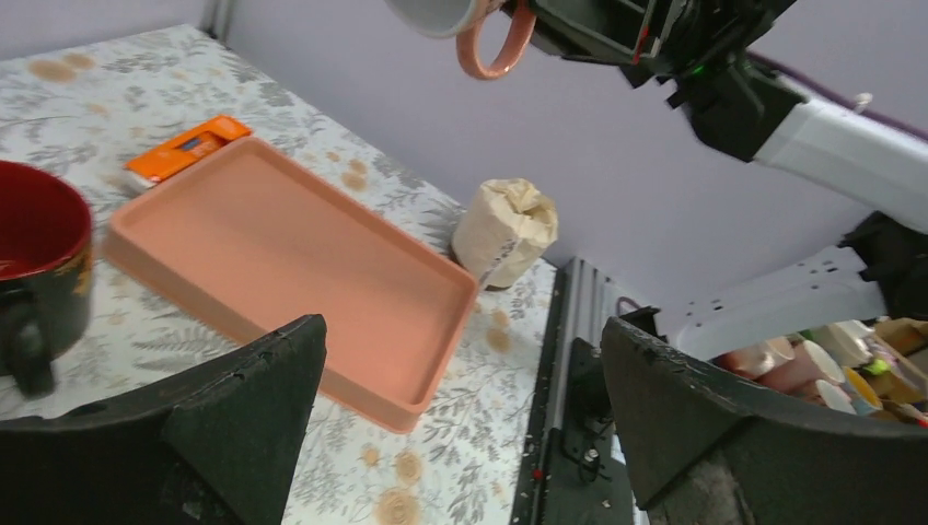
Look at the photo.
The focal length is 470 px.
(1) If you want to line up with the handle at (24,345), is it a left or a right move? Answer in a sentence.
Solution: With respect to the fingers, the handle at (24,345) is located on the left.
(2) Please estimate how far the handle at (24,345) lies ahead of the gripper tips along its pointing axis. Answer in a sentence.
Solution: The handle at (24,345) lies ahead of the gripper tips, along the gripper axis, by 5.5 centimetres.
